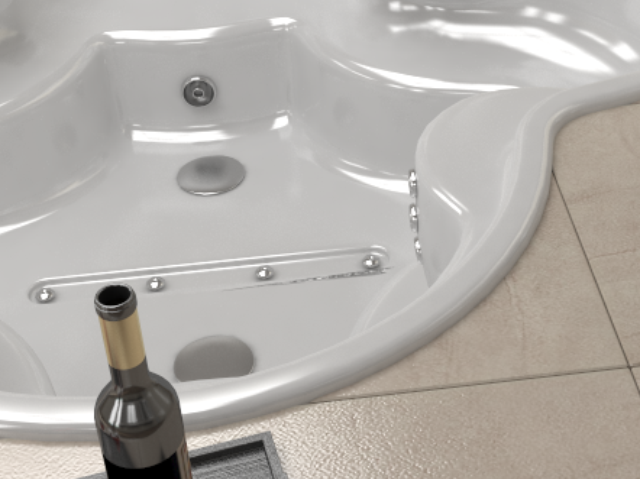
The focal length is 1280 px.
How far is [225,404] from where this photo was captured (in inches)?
52.2

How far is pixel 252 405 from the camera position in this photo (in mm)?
1328

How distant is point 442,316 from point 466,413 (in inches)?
5.2

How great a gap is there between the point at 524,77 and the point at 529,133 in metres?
0.92

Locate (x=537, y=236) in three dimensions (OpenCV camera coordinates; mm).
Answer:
(262, -3, 1534)

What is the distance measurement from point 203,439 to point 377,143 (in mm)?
1453

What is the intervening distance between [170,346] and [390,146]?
65 cm

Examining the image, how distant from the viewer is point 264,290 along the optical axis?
247 centimetres

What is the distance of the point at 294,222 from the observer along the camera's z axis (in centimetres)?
263

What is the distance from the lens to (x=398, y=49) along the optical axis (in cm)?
267

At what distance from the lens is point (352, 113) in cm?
270

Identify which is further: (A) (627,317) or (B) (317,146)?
(B) (317,146)

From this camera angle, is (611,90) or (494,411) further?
(611,90)

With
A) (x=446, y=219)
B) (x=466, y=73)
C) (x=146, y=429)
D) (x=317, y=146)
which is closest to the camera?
(x=146, y=429)

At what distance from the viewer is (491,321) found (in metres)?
1.42

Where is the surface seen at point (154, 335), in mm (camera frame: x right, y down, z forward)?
(-302, 173, 2397)

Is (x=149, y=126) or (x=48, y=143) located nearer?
(x=48, y=143)

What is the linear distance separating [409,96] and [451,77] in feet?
0.31

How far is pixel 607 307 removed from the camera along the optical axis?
1.43 m

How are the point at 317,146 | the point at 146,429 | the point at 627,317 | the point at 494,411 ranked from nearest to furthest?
the point at 146,429
the point at 494,411
the point at 627,317
the point at 317,146

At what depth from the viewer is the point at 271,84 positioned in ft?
9.43

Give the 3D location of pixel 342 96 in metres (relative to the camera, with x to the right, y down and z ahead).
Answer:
(0.05, -0.30, 2.69)

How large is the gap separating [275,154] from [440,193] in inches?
45.8
